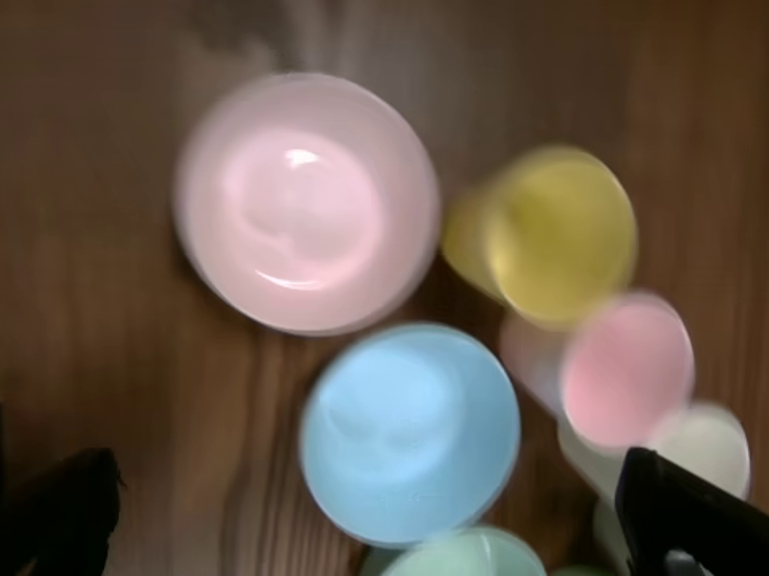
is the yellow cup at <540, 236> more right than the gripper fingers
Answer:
Yes.
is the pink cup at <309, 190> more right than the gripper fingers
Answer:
No.
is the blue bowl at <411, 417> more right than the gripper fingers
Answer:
Yes.
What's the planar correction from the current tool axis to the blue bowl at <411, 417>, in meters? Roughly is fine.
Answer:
Go 0.03 meters right and 0.14 meters down.
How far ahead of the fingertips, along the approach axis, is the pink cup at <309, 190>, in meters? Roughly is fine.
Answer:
Something like 0.21 meters.
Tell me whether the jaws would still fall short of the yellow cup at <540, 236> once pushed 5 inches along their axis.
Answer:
Yes.
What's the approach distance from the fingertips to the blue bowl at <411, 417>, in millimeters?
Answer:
Estimated 181 millimeters.
